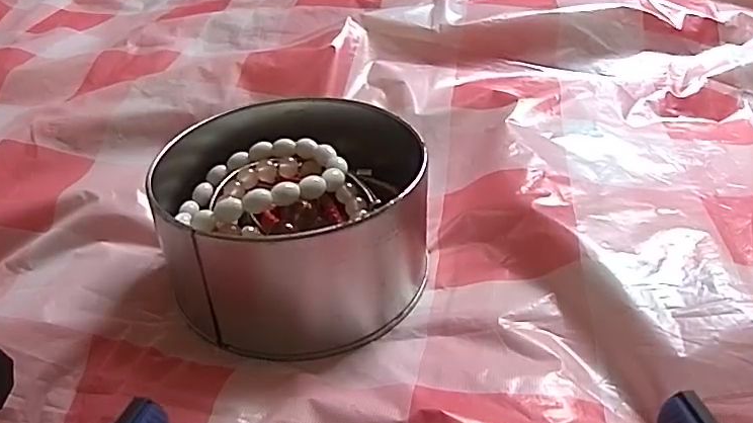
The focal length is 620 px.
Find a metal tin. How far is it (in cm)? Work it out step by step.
Position in the image: (323, 292)
Edge pixels: (158, 233), (426, 227)
Apparent span = sqrt((426 - 158)**2 + (233 - 227)**2) = 268 px
True span ~ 8.7 cm
Distance from the camera = focal length * true span / apparent span = 620 * 8.7 / 268 = 20.1 cm
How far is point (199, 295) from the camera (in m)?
0.20
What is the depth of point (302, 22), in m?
0.36
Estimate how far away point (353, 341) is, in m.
0.21
